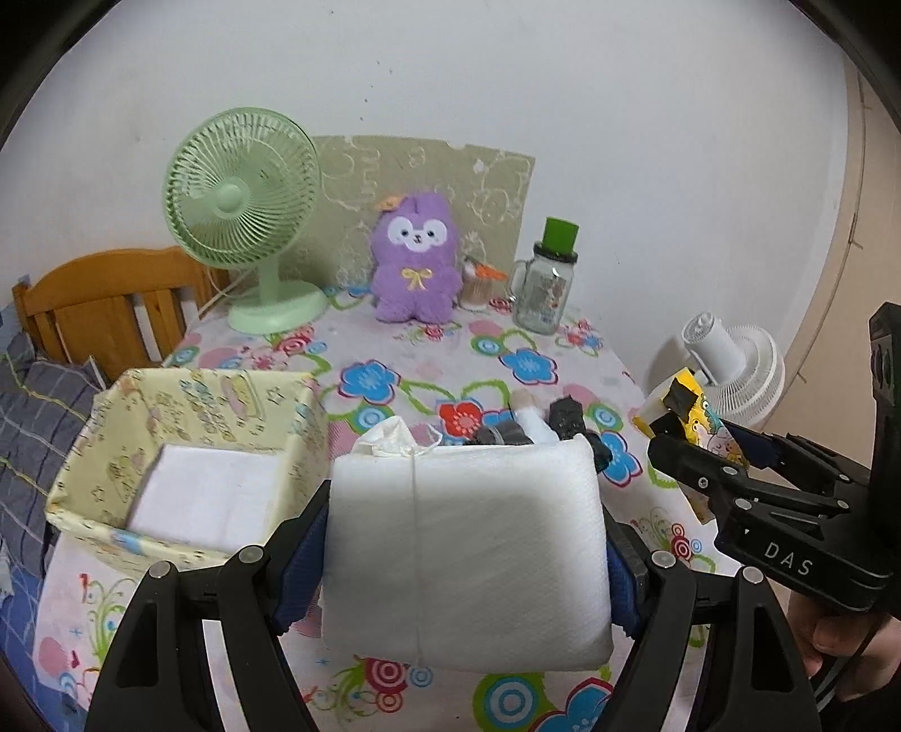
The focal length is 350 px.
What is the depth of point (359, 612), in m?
0.081
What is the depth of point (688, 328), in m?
0.630
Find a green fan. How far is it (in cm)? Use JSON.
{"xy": [242, 181], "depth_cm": 27.8}
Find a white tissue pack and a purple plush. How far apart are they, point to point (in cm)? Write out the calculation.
White tissue pack: pixel (464, 557), depth: about 8.5 cm
Purple plush: pixel (417, 280), depth: about 48.4 cm
Difference in the image plane: about 21.5 cm
Depth difference = 48.4 - 8.5 = 39.9 cm
Straight-line distance = sqrt(difference in the image plane^2 + depth difference^2) = sqrt(21.5^2 + 39.9^2) = 45.3 cm
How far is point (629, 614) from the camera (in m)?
0.064
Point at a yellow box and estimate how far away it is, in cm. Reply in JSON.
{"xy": [170, 405], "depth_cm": 22.6}
